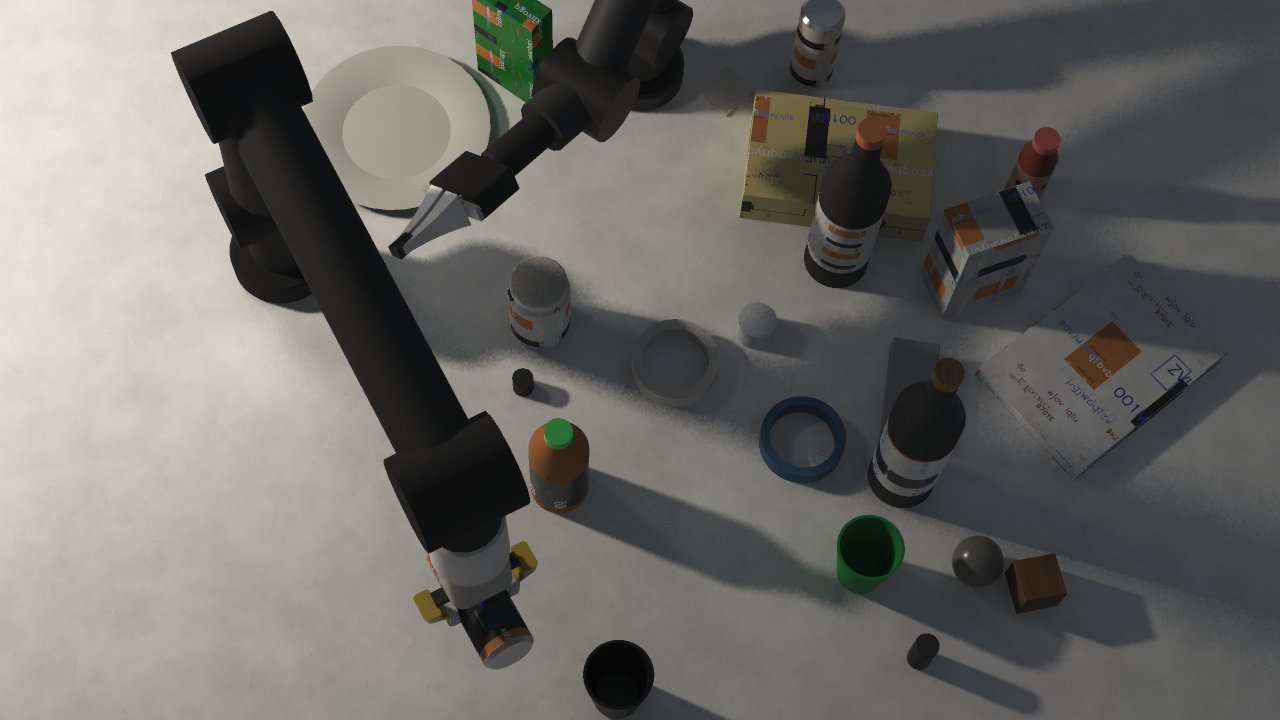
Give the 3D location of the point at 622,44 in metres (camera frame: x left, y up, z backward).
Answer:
(0.019, 0.338, -2.026)

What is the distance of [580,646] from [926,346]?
525 millimetres

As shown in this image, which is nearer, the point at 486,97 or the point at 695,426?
the point at 695,426

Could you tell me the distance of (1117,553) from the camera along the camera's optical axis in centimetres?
210.6

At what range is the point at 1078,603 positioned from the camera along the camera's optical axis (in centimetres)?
208.2

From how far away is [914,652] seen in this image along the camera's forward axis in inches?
79.09

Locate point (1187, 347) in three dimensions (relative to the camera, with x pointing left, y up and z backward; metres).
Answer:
(-0.632, 0.014, -2.186)

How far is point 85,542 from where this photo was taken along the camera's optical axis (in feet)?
6.803

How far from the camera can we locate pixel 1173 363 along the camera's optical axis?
217.7cm

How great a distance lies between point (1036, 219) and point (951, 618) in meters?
0.448

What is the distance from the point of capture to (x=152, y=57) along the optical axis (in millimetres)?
2321

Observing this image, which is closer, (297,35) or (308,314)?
(308,314)

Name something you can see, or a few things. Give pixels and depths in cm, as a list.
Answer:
- jar (539,302): 208.3 cm

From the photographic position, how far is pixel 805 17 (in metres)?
2.216

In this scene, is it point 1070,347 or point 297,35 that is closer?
point 1070,347

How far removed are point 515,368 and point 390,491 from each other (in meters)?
0.202

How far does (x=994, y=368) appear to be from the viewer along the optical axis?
2.168m

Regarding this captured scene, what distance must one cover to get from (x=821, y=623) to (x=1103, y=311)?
50.3 cm
